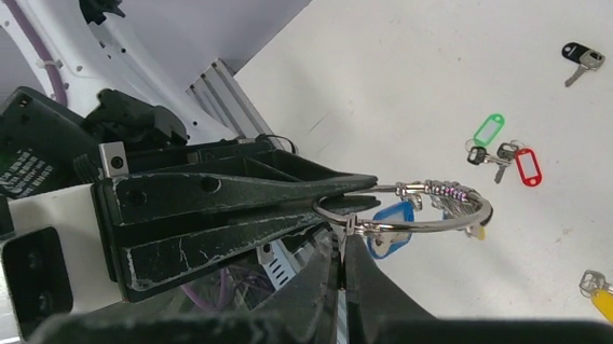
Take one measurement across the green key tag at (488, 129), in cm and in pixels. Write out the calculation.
Real size ≈ 4.8 cm
Endpoints: (476, 145), (500, 116)
Size in the image = √((500 - 476)² + (145 - 116)²) = 38 px
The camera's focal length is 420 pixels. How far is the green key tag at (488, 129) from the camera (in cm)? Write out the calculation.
Distance = focal length × real size / size in the image = 420 × 4.8 / 38 = 53.1 cm
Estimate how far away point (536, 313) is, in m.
0.448
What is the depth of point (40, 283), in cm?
16.8
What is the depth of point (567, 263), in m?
0.450
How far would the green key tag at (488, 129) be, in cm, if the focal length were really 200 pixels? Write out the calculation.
Distance = focal length × real size / size in the image = 200 × 4.8 / 38 = 25.3 cm
